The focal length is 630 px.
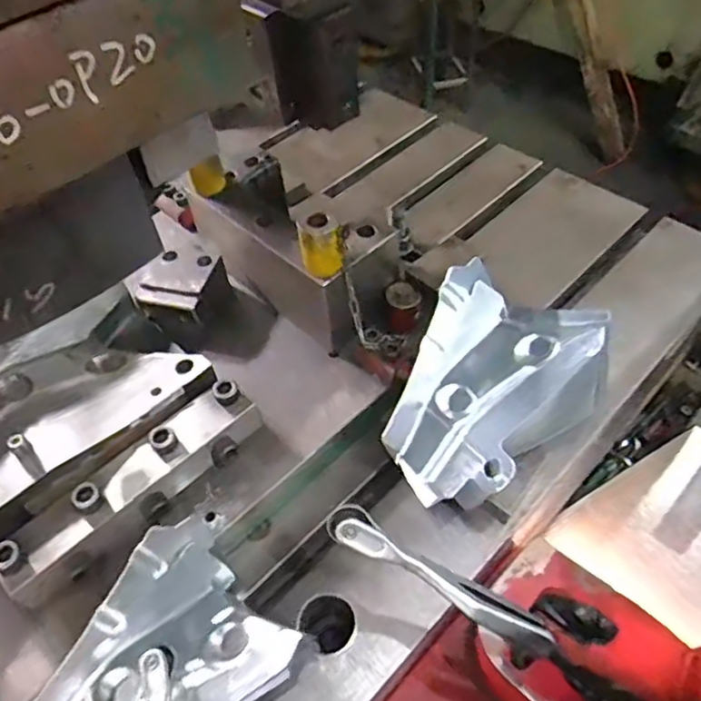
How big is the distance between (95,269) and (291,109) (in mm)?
232

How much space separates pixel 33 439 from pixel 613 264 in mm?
714

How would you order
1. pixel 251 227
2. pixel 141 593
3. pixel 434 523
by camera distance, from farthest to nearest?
pixel 251 227
pixel 434 523
pixel 141 593

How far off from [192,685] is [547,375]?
38.4cm

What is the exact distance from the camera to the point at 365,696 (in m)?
0.519

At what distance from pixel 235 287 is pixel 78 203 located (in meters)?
0.346

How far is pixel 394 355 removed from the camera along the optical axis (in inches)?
24.91

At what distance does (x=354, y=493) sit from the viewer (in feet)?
2.045

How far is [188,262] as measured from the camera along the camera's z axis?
0.723m

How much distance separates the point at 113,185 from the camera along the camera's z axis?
0.422 meters

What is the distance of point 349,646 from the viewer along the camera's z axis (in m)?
0.537

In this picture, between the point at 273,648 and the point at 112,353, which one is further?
the point at 112,353

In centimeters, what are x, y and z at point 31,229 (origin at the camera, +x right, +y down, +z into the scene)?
(-20.1, -7.6, 39.7)

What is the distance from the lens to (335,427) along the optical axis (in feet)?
2.086

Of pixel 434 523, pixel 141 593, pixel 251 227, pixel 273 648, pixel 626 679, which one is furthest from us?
pixel 251 227

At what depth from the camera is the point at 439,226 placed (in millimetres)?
869

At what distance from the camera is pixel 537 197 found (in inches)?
37.02

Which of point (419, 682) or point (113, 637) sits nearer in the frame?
point (113, 637)

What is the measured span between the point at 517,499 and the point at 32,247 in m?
0.464

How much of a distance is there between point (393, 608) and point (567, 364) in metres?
0.267

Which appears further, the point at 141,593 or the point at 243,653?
the point at 141,593

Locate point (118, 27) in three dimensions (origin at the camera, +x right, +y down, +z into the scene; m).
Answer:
(-0.119, -0.166, 0.323)

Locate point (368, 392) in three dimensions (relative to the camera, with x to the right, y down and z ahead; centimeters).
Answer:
(1.9, 4.4, 65.8)
